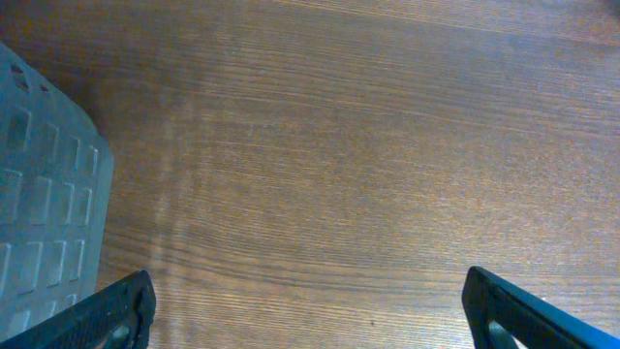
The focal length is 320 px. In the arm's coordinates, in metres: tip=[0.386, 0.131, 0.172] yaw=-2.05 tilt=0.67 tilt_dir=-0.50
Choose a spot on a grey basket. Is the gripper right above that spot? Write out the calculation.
Grey basket: at (56, 160)
Spot straight below the gripper: (305, 257)
Offset right in the picture ~ -0.162 m
Offset up in the picture ~ 0.062 m
Picture right, in the arm's axes = (cos(yaw), sin(yaw)) = (cos(-2.05), sin(-2.05)) = (-0.461, -0.887)
Picture up, in the arm's axes = (-sin(yaw), cos(yaw)) = (0.887, -0.461)
Move = offset right * picture right + offset up * picture up = -0.162 * (-0.461, -0.887) + 0.062 * (0.887, -0.461) = (0.130, 0.115) m
Goal = tip + move = (0.386, 0.131) + (0.130, 0.115) = (0.516, 0.246) m
Distance to move = sqrt(0.130**2 + 0.115**2) = 0.174 m
Lined up (within 0.02 m)? 0.174 >= 0.02, so no
